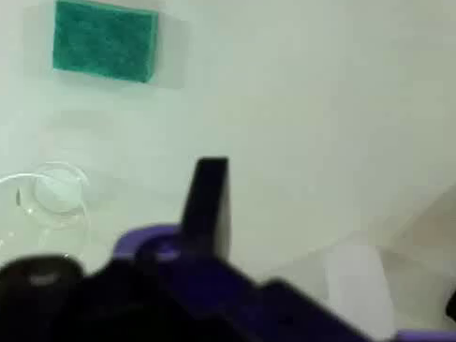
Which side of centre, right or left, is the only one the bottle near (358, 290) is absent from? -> left
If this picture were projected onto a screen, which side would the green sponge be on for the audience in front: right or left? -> left
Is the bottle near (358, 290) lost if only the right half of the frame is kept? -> no
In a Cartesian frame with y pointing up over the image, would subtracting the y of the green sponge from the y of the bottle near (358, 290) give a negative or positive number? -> negative
